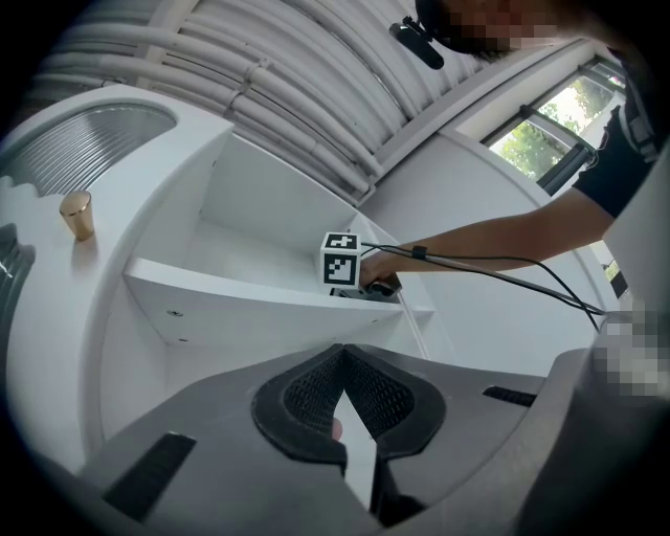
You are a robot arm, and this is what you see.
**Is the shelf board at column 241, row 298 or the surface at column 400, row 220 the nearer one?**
The shelf board at column 241, row 298

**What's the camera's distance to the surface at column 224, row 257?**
0.35 m

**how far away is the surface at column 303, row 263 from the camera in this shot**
0.54 m

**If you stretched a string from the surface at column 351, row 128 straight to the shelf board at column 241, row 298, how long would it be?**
1.46 m

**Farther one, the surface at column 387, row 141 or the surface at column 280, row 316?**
The surface at column 387, row 141

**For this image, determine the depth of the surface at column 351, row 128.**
1.01 m

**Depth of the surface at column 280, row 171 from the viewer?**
0.32 m

